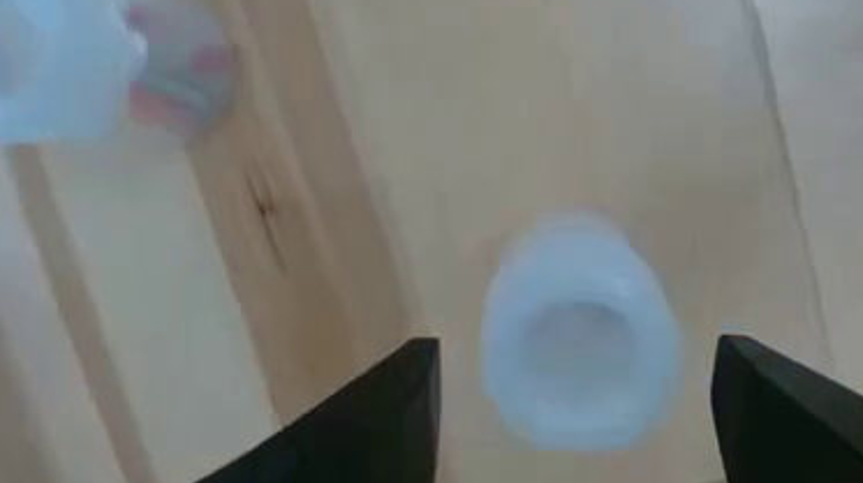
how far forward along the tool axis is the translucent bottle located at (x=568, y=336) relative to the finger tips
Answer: 0.9 cm
